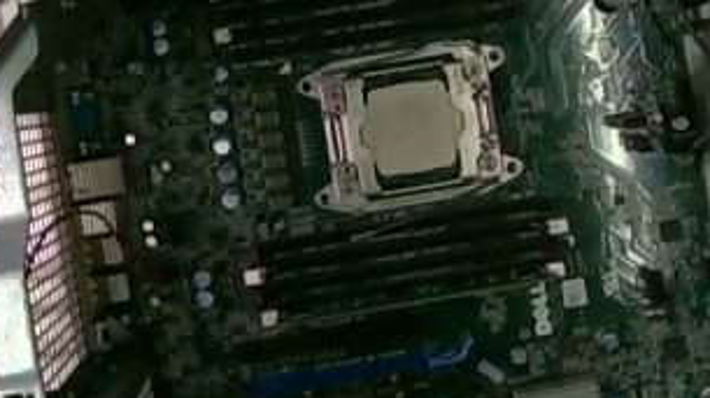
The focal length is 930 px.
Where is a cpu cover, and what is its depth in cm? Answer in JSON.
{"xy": [331, 140], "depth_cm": 45.0}
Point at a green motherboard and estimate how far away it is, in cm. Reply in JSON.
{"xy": [178, 196], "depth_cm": 45.2}
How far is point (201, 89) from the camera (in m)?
0.453
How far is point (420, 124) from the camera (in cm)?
44.9
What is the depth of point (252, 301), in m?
0.450
